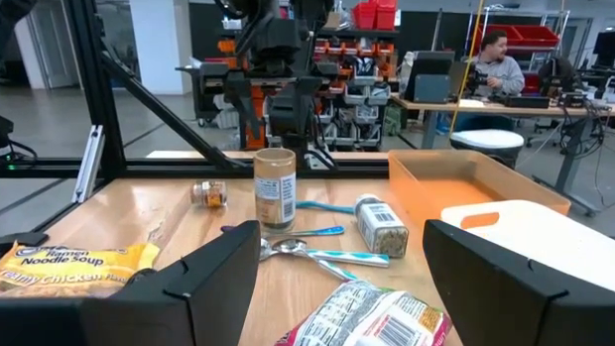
Quick one: depth of the spot at pixel 439,142?
A: 7.92 m B: 13.70 m C: 4.58 m D: 2.65 m

D

If I'm looking through this camera, how far away is the spot at pixel 243,298?
A: 0.04 m B: 0.09 m

B

In terms of depth, which comes first from the camera: the spot at pixel 101,163 or the spot at pixel 535,52?
A: the spot at pixel 101,163 B: the spot at pixel 535,52

A

